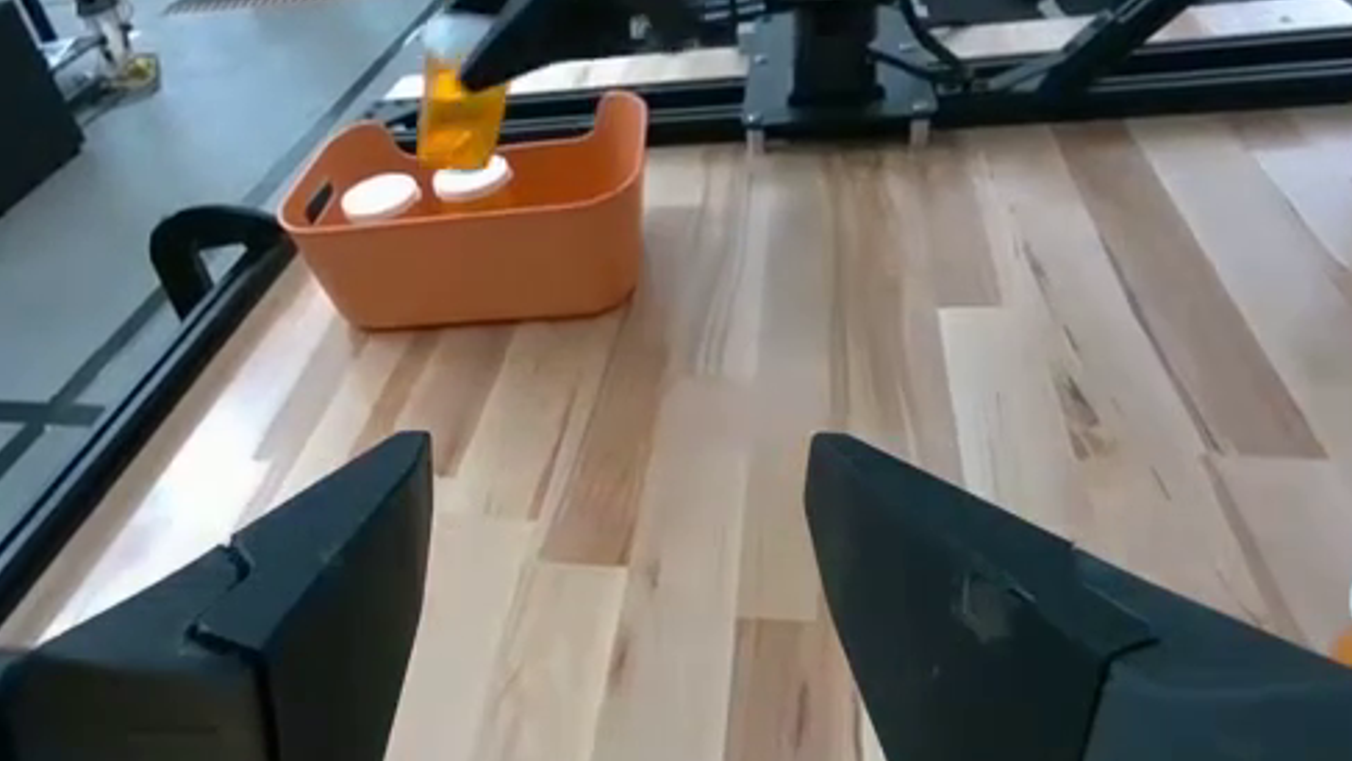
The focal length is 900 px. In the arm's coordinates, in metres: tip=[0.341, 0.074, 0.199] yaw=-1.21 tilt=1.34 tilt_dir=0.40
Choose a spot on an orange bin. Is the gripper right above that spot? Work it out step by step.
Orange bin: at (528, 259)
Where the gripper would land: below the picture
Offset right in the picture ~ -0.054 m
Offset up in the picture ~ 0.328 m
Picture right, in the arm's axes = (cos(yaw), sin(yaw)) = (cos(-1.21), sin(-1.21)) = (0.353, -0.936)
Picture up, in the arm's axes = (-sin(yaw), cos(yaw)) = (0.936, 0.353)
Move = offset right * picture right + offset up * picture up = -0.054 * (0.353, -0.936) + 0.328 * (0.936, 0.353) = (0.288, 0.166) m
New position = tip + move = (0.341, 0.074) + (0.288, 0.166) = (0.629, 0.240) m
Distance to move = sqrt(0.288**2 + 0.166**2) = 0.332 m
Lined up (within 0.02 m)? 0.332 >= 0.02, so no
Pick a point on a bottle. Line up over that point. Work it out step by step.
Bottle: at (459, 115)
Where the gripper would land: below the picture
Offset right in the picture ~ -0.066 m
Offset up in the picture ~ 0.315 m
Picture right, in the arm's axes = (cos(yaw), sin(yaw)) = (cos(-1.21), sin(-1.21)) = (0.353, -0.936)
Picture up, in the arm's axes = (-sin(yaw), cos(yaw)) = (0.936, 0.353)
Move = offset right * picture right + offset up * picture up = -0.066 * (0.353, -0.936) + 0.315 * (0.936, 0.353) = (0.272, 0.173) m
New position = tip + move = (0.341, 0.074) + (0.272, 0.173) = (0.613, 0.247) m
Distance to move = sqrt(0.272**2 + 0.173**2) = 0.322 m
Lined up before moving (within 0.02 m)? 0.322 >= 0.02, so no
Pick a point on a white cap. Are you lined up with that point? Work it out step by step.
White cap: at (387, 193)
Where the gripper would land: below the picture
Offset right in the picture ~ -0.133 m
Offset up in the picture ~ 0.390 m
Picture right, in the arm's axes = (cos(yaw), sin(yaw)) = (cos(-1.21), sin(-1.21)) = (0.353, -0.936)
Picture up, in the arm's axes = (-sin(yaw), cos(yaw)) = (0.936, 0.353)
Move = offset right * picture right + offset up * picture up = -0.133 * (0.353, -0.936) + 0.390 * (0.936, 0.353) = (0.318, 0.262) m
New position = tip + move = (0.341, 0.074) + (0.318, 0.262) = (0.659, 0.336) m
Distance to move = sqrt(0.318**2 + 0.262**2) = 0.412 m
Lined up (within 0.02 m)? 0.412 >= 0.02, so no
